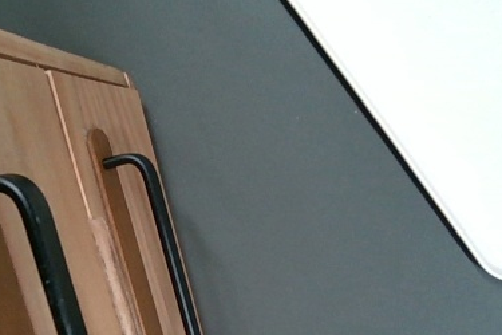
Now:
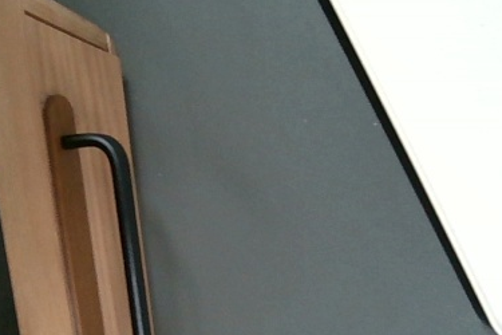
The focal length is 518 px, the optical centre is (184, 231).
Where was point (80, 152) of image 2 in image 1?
[118, 169]
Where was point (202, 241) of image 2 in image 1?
[227, 231]
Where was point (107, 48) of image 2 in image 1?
[127, 85]
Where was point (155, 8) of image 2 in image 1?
[161, 45]
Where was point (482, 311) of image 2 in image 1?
[472, 256]
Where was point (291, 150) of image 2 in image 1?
[289, 144]
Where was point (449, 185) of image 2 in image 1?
[426, 153]
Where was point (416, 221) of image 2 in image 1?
[404, 187]
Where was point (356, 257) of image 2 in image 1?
[358, 225]
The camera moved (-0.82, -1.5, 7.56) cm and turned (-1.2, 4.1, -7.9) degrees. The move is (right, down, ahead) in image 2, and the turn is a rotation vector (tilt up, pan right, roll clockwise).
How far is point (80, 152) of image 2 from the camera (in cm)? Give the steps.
Same point in image 1: (118, 169)
Lens distortion: small
Without the rotation = (118, 169) rotated by (1.2, -4.1, 7.9) degrees = (90, 146)
Disparity in x = 90 − 80 = 10 px
Pixels from centre = 90 − 184 = -94 px
Depth = (focal length × move right − pixels from centre × move ahead) / disparity = (518 × (-0.82) − (-94) × 7.56) / 10 = (-424.76 − (-710.64)) / 10 = 285.88 / 10 = 28.6 cm
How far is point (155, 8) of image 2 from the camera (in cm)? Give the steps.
Same point in image 1: (161, 45)
Lens distortion: small
Without the rotation = (161, 45) rotated by (1.2, -4.1, 7.9) degrees = (150, 28)
Disparity in y = 28 − 8 = 20 px
Pixels from centre = 28 − 231 = -203 px
Depth = (focal length × move down − pixels from centre × move ahead) / disparity = (518 × (-1.5) − (-203) × 7.56) / 20 = (-777 − (-1534.68)) / 20 = 757.68 / 20 = 37.9 cm
